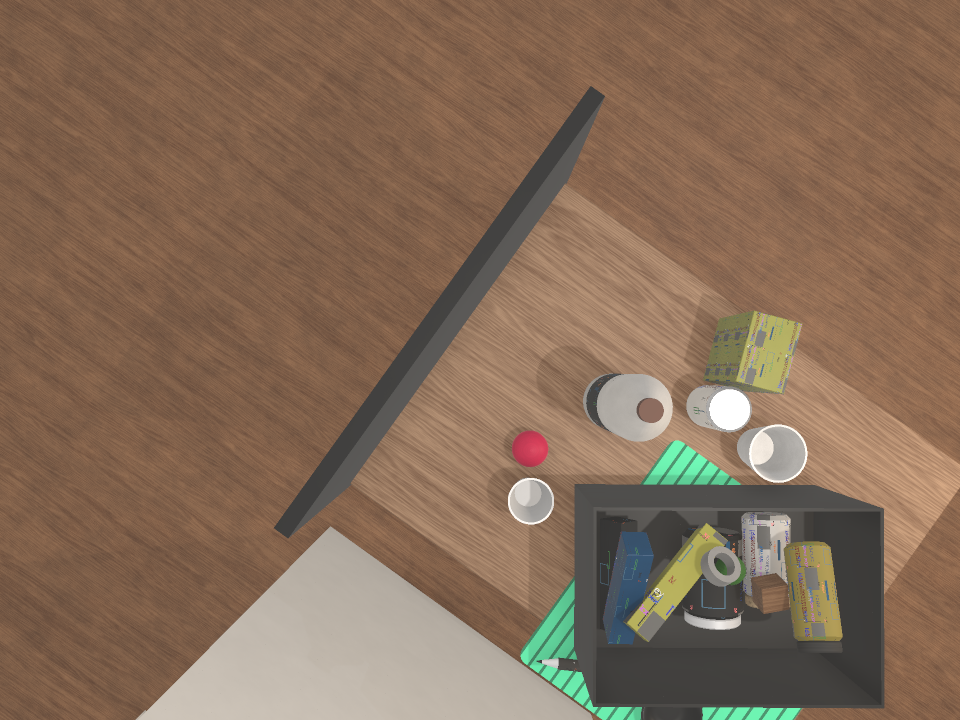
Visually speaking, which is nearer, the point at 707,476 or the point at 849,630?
the point at 849,630

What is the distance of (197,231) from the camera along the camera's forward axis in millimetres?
2091

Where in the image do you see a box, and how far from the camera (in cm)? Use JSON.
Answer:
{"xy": [753, 352], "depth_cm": 111.9}

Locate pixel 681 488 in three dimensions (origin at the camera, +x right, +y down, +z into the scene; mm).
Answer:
(308, 196, 1240)

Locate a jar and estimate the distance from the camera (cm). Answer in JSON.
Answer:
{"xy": [813, 597], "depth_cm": 107.0}

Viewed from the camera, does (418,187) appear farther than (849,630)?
Yes

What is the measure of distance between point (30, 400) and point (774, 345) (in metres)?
1.840

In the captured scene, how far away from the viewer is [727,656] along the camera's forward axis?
123.9 cm

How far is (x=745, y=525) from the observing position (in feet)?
3.894

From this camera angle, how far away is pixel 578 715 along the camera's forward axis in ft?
6.526

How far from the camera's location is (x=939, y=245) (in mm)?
2082

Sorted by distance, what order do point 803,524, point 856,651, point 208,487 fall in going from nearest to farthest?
1. point 856,651
2. point 803,524
3. point 208,487

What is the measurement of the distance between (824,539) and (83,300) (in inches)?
71.47

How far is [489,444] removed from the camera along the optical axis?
128.6cm

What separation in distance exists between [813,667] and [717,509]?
33.9 centimetres

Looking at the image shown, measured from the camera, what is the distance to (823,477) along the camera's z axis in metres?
1.283

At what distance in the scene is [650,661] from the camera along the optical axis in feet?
3.990

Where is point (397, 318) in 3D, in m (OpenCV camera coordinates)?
(-0.212, -0.107, 2.085)

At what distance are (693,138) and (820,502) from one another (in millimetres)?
1245
